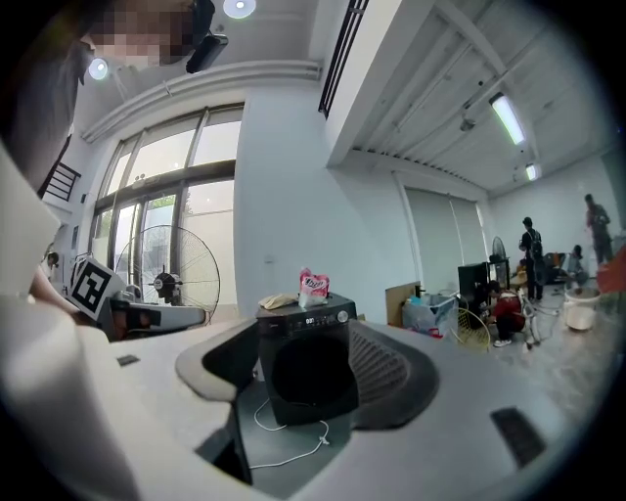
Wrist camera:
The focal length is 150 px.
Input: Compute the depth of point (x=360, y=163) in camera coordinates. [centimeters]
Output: around 187.0 cm
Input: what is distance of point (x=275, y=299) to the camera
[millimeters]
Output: around 939 mm
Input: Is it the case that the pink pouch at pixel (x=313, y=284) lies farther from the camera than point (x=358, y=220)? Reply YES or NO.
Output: NO
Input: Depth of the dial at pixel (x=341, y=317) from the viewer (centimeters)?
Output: around 78.5 cm
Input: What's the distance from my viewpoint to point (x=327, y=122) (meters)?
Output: around 1.539 m
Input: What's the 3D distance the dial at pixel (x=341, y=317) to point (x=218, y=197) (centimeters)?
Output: around 215.7 cm
